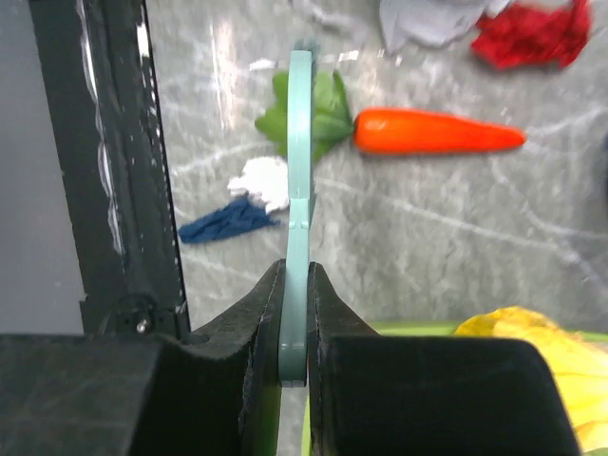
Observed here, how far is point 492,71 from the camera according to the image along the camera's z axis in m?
0.379

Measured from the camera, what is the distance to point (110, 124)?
15.72 inches

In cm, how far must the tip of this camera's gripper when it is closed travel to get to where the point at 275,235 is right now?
26.6

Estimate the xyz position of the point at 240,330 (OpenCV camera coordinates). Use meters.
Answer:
(-0.015, 0.023, 0.081)

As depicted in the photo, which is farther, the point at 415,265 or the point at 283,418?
the point at 415,265

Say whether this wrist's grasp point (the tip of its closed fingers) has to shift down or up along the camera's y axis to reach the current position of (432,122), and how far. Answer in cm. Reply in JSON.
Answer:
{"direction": "up", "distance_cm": 11.9}

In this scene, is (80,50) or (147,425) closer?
(147,425)

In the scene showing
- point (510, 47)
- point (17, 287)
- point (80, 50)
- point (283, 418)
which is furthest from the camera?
point (17, 287)

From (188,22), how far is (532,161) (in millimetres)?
388

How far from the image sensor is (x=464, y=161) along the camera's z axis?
393 mm

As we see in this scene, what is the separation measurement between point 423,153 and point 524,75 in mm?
127

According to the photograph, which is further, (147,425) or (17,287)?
(17,287)

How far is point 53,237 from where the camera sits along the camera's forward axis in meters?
0.419

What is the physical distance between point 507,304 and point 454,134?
20.1 cm

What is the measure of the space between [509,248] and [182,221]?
0.360m

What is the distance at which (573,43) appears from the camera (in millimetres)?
350

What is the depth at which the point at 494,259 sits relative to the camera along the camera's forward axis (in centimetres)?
40.7

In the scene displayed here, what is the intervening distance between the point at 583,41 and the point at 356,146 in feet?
0.761

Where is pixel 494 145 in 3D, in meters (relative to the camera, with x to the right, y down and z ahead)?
(0.185, -0.081, 0.374)

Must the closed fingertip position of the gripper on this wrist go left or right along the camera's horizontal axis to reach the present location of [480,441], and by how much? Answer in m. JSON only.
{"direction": "right", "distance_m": 0.018}

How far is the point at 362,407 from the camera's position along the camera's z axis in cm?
2.9

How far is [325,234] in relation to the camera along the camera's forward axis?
1.346ft

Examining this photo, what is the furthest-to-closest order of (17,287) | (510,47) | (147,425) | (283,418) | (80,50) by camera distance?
1. (17,287)
2. (80,50)
3. (510,47)
4. (283,418)
5. (147,425)

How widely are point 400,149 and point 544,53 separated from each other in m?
0.163

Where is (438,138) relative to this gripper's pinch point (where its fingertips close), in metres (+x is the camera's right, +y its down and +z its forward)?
(0.129, -0.103, 0.212)

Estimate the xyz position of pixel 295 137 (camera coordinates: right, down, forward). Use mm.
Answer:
(-6, -38, 158)

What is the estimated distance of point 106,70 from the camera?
0.391 metres
